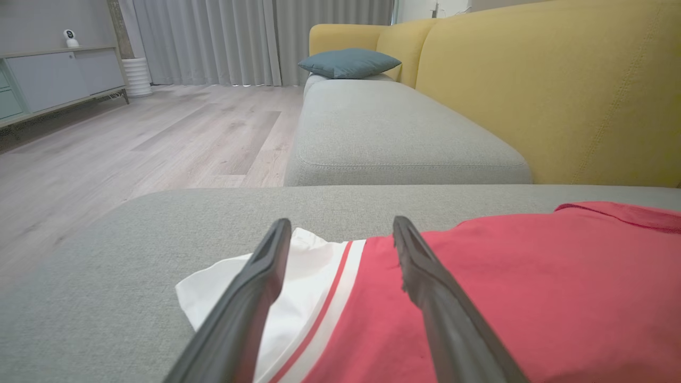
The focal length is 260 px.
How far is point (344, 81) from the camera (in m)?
1.38
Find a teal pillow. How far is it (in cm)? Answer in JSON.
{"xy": [353, 63], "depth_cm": 148.1}
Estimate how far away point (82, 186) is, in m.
1.08
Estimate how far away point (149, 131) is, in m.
1.70
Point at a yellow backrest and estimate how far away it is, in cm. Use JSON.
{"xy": [556, 71], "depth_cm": 55.7}
